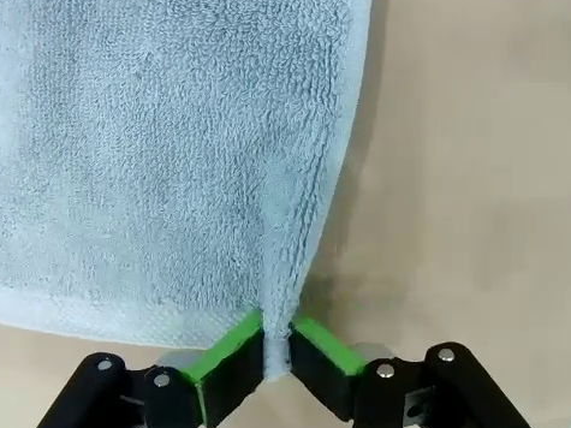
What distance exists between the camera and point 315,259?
0.457 feet

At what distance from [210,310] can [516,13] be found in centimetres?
13.7

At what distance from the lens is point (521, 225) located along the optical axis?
13.7 cm

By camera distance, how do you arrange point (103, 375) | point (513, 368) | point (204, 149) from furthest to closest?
1. point (513, 368)
2. point (204, 149)
3. point (103, 375)

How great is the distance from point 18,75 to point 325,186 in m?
0.102

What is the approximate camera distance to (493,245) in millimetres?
139

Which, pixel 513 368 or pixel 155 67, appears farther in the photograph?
pixel 513 368

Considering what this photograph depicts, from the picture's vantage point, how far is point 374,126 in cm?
12.5

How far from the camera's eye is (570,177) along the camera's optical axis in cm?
13.1

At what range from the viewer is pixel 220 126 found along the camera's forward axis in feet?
0.406

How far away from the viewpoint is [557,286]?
146 millimetres

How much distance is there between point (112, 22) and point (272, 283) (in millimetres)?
92

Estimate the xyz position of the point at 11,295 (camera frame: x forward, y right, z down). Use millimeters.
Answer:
(148, -108, 33)

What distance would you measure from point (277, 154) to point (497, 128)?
7.0 cm

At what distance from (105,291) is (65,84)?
6.9 centimetres

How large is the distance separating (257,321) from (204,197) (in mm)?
41

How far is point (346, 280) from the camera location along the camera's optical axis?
14.3cm

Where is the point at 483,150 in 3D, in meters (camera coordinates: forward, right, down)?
(0.128, 0.063, -0.020)

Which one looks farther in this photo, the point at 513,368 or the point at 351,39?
the point at 513,368

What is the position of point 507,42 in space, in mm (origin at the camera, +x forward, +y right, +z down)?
(116, 69, -52)

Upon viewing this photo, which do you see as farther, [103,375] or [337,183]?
[337,183]

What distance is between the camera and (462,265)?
142 millimetres

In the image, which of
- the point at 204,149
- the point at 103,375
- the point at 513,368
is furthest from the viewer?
the point at 513,368
